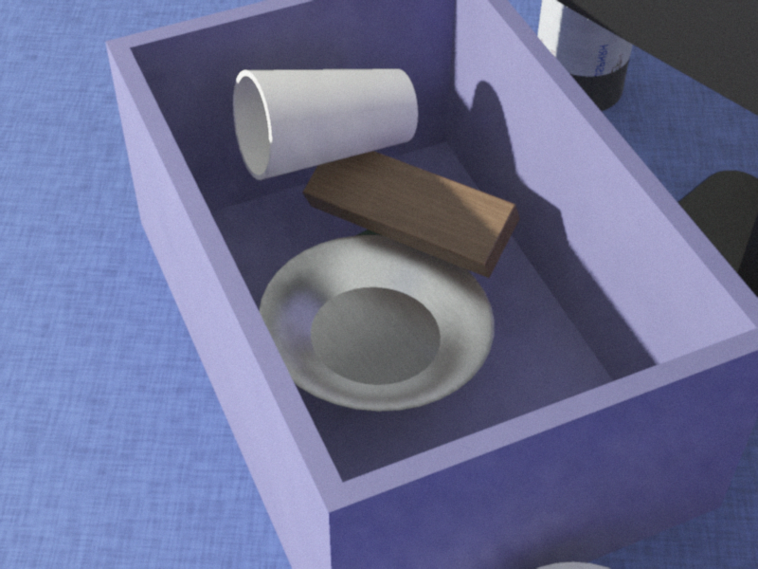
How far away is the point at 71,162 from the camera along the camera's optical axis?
0.972 meters

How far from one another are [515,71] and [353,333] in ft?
0.674

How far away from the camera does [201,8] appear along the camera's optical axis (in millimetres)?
1104

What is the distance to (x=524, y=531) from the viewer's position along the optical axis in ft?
2.226

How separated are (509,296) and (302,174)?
7.42 inches

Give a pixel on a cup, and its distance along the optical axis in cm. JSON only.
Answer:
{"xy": [319, 116], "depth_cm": 79.3}

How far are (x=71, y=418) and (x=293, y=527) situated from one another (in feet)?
0.666

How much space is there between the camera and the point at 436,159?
0.973 metres

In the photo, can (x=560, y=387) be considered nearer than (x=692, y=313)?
No

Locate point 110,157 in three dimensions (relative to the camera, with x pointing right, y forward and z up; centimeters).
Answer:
(-21.2, 97.6, 10.0)

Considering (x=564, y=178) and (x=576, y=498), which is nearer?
(x=576, y=498)

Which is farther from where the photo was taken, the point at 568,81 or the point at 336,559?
the point at 568,81

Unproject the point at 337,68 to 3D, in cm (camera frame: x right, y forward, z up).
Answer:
(-2.9, 88.5, 15.4)

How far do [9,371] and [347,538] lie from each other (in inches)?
13.44

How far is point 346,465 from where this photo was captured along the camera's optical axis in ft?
2.585

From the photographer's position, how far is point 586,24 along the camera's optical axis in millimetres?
947

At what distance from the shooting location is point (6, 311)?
0.873 meters

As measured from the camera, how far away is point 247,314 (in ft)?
2.140
